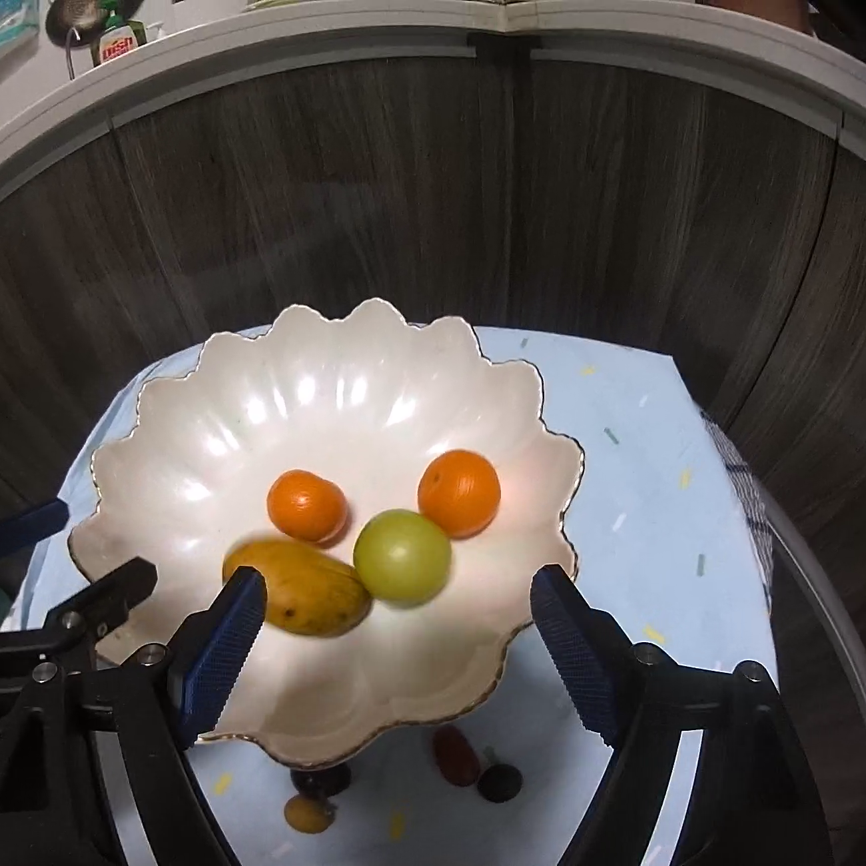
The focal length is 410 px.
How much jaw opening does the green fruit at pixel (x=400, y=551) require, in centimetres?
4.6 centimetres

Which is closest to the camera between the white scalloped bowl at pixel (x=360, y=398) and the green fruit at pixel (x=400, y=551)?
The green fruit

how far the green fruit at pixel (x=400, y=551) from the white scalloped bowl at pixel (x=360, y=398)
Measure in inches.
5.5 inches

